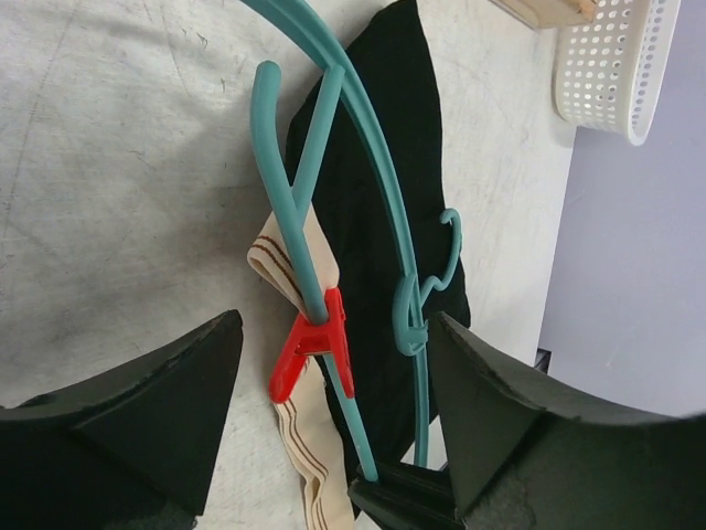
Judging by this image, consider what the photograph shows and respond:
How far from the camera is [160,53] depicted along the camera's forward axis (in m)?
0.156

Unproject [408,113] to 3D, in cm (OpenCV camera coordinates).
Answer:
(3.7, -10.0, 27.7)

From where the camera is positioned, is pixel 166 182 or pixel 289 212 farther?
pixel 166 182

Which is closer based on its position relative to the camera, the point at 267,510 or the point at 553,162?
the point at 267,510

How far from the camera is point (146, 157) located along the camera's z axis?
159mm

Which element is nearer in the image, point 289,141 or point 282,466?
point 289,141

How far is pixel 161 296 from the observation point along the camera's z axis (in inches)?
6.94

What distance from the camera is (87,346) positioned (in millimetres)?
157

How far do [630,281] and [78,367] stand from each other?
759 millimetres

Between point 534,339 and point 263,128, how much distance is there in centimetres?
68.3

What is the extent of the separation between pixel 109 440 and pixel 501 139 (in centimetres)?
42.8

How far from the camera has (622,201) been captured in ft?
2.213

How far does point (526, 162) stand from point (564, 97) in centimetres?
9.3

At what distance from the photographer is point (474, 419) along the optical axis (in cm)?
9.2

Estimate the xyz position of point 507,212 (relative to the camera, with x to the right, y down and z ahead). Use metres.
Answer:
(0.173, -0.063, 0.477)

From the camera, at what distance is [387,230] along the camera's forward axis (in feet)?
0.927

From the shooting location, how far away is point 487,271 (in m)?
0.465

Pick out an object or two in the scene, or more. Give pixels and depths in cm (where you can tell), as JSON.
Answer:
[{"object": "red clip", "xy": [310, 348], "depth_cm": 15.0}, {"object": "black underwear", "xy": [364, 188], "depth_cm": 25.4}, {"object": "teal hanger", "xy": [375, 133]}]
